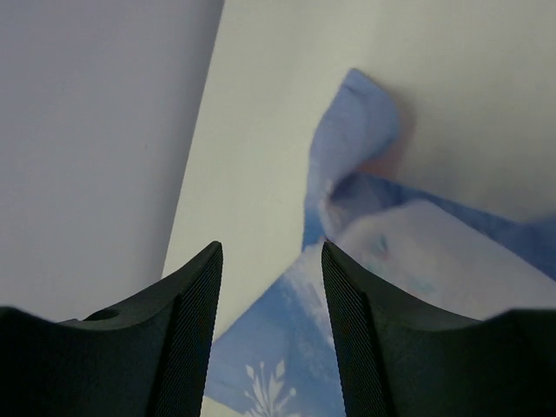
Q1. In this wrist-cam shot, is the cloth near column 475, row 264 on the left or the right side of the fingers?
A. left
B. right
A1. B. right

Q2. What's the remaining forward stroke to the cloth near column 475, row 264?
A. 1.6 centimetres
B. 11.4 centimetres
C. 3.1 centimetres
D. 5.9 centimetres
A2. A. 1.6 centimetres

